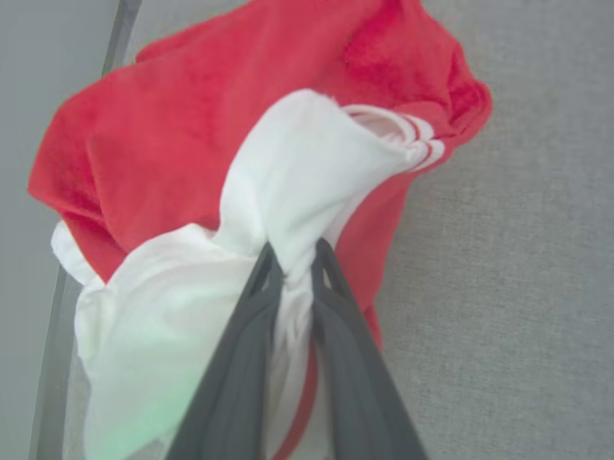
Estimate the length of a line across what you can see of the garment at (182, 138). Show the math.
Actual span ≈ 23.6 cm
Endpoints: (31, 192), (457, 42)
Span in pixels = sqrt((457 - 31)^2 + (192 - 42)^2) = 452 px
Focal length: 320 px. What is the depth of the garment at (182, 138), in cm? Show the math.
Depth = focal length * actual span / span in pixels = 320 * 23.6 / 452 = 16.7 cm
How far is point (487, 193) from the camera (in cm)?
17.5
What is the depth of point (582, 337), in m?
0.164
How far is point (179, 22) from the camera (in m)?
0.220
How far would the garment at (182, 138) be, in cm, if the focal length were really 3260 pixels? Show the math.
Depth = focal length * actual span / span in pixels = 3260 * 23.6 / 452 = 170.2 cm
